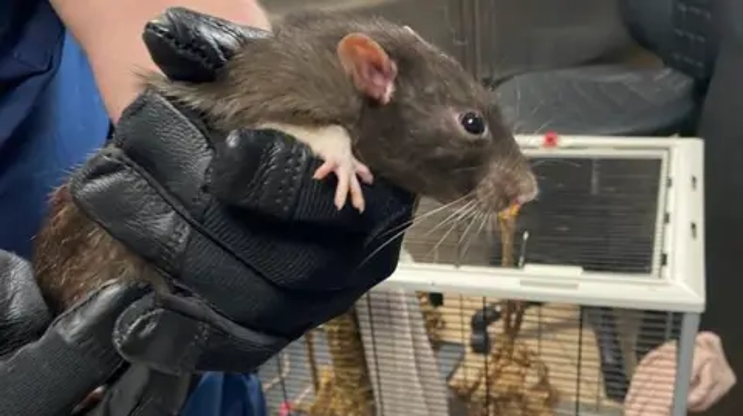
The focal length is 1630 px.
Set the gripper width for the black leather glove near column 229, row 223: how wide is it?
~4.7 inches
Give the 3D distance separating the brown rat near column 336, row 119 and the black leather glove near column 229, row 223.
~2.6 inches
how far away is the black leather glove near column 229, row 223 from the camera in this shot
~25.3 inches
